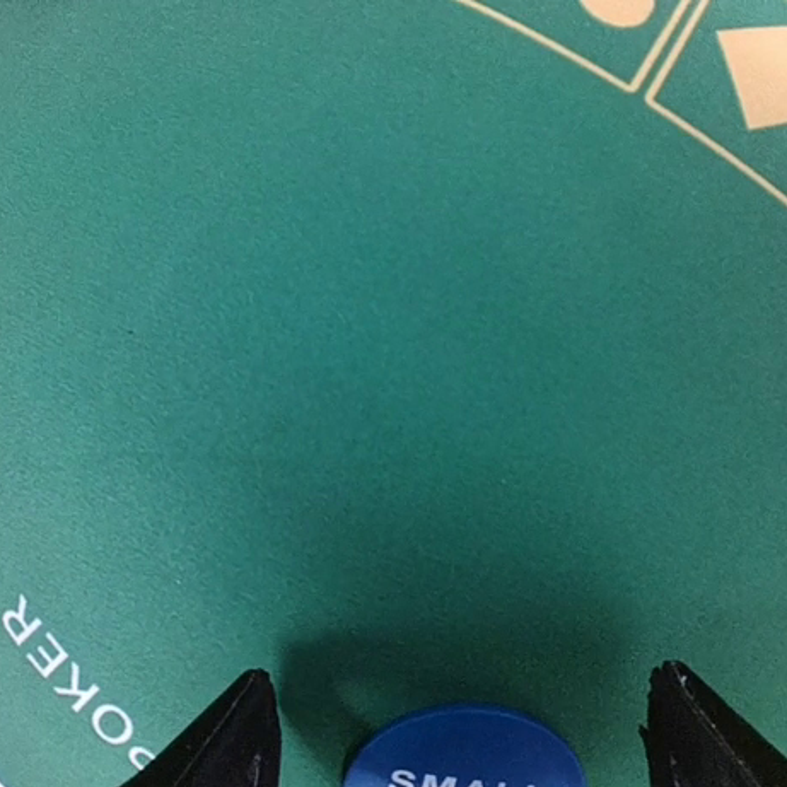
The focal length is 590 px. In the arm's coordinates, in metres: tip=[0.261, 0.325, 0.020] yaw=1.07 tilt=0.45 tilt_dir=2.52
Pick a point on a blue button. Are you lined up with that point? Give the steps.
Blue button: at (456, 760)
Going straight down, the gripper lands at: (462, 687)
Gap right in the picture ~ -0.001 m
Gap up in the picture ~ -0.014 m
Picture right, in the arm's axes = (cos(yaw), sin(yaw)) = (cos(1.07), sin(1.07)) = (0.480, 0.877)
Picture up, in the arm's axes = (-sin(yaw), cos(yaw)) = (-0.877, 0.480)
Move = gap right * picture right + gap up * picture up = -0.001 * (0.480, 0.877) + (-0.014) * (-0.877, 0.480) = (0.012, -0.008) m
New position = tip + move = (0.261, 0.325) + (0.012, -0.008) = (0.273, 0.317) m
Distance to move = sqrt(0.012**2 + (-0.008)**2) = 0.014 m
Lined up (within 0.02 m)? 0.014 < 0.02, so yes
